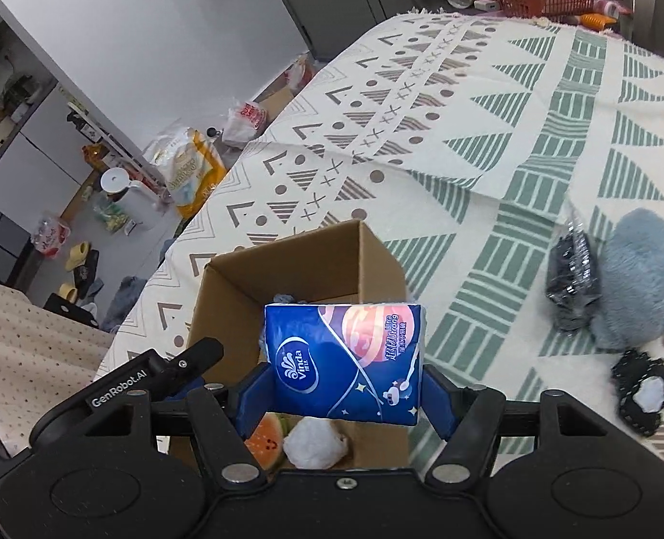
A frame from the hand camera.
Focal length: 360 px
From where this photo was taken, how far away is the point at x=468, y=326, in centimetres? A rough figure will do. Tell me briefly. About 26 centimeters.
Depth estimate for the point at x=84, y=296, please. (in centimetres) A rough figure will do. Tell me briefly. 137 centimeters, roughly.
I need to know: is the point at x=500, y=333 nearer the camera than the point at x=209, y=17 is? (yes/no) Yes
How far away does the point at x=98, y=289 sit from the point where this was shot, in centimetres? A rough figure will do. Tell me briefly. Estimated at 136 centimeters.
